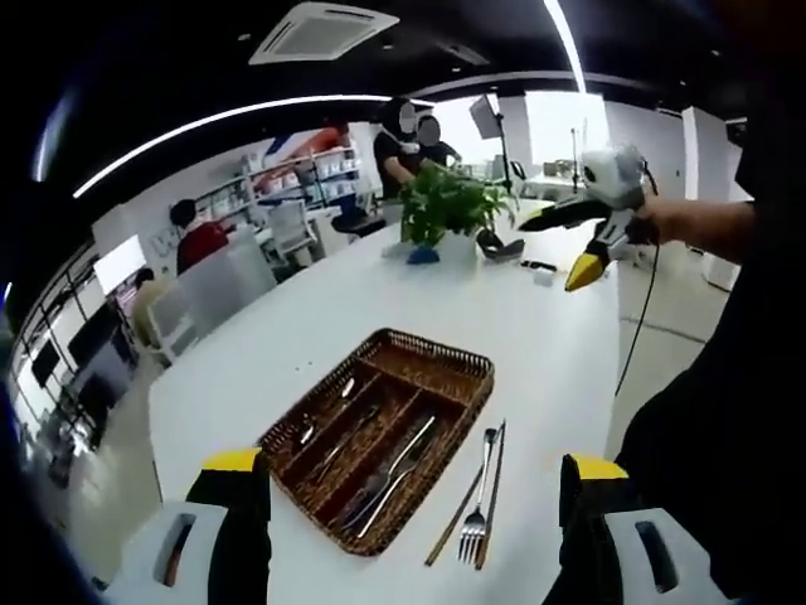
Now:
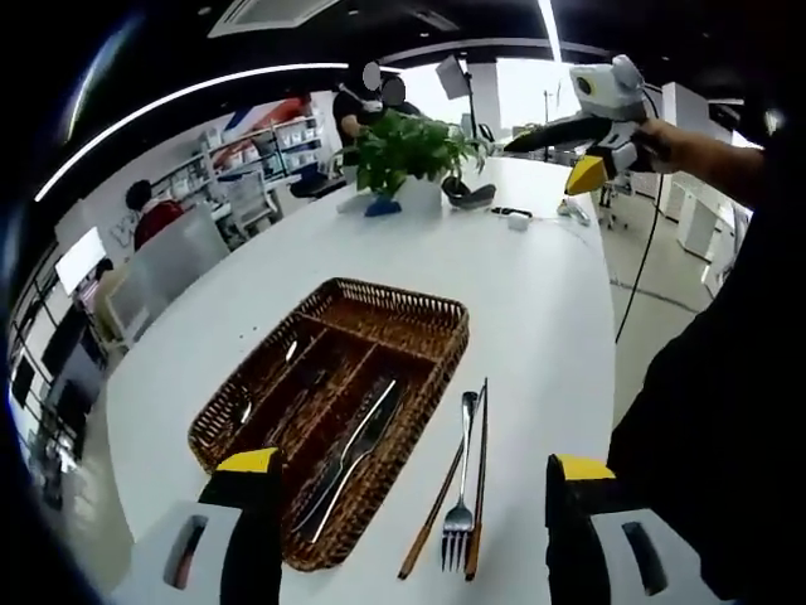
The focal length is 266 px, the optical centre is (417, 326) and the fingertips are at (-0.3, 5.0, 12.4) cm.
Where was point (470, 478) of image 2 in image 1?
[486, 492]
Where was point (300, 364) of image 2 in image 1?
[358, 401]
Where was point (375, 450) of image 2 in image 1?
[416, 469]
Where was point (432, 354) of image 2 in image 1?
[464, 399]
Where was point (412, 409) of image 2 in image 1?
[447, 439]
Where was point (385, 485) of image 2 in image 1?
[422, 495]
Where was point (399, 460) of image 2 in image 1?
[435, 477]
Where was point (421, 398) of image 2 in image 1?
[454, 432]
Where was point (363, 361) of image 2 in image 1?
[410, 401]
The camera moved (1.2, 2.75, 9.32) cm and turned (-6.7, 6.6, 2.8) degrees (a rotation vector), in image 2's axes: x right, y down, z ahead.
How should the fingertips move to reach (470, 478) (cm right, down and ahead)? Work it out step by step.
Match in image 1: (486, 492)
Lens distortion: too large to triangulate
Estimated depth ≈ 23.2 cm
Right of the camera ≈ 5.3 cm
Down from the camera ≈ 15.3 cm
From the fingertips = (right, down, depth) − fingertips = (5.3, 15.3, 23.2) − (-0.3, 5.0, 12.4) = (5.6, 10.3, 10.8) cm
Is that point where the fingertips would close? no
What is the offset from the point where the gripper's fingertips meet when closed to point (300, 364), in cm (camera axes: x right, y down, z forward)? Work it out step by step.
Match in image 1: (358, 401)
Lens distortion: too large to triangulate
Estimated depth ≈ 31.6 cm
Right of the camera ≈ -15.1 cm
Down from the camera ≈ 5.0 cm
From the fingertips = (right, down, depth) − fingertips = (-15.1, 5.0, 31.6) − (-0.3, 5.0, 12.4) = (-14.8, 0.0, 19.2) cm
Is that point where the fingertips would close? no
